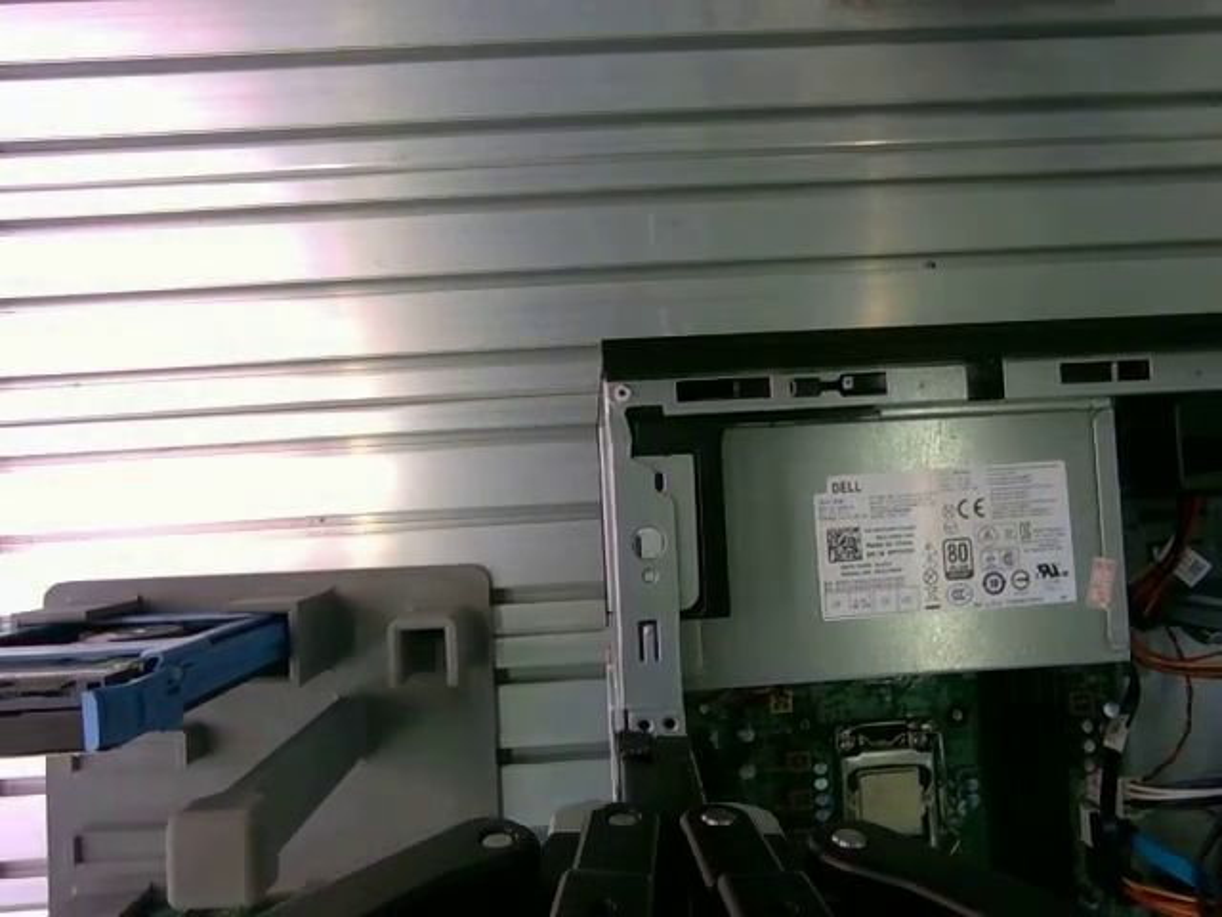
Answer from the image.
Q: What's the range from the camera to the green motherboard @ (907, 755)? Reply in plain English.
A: Measured from the camera, the green motherboard @ (907, 755) is 356 mm away.
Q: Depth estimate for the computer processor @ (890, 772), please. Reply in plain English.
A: Looking through the camera, the computer processor @ (890, 772) is about 354 mm away.
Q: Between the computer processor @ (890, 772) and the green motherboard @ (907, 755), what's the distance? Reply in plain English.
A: In the real scene, the computer processor @ (890, 772) and the green motherboard @ (907, 755) are separated by 12 mm, point to point.
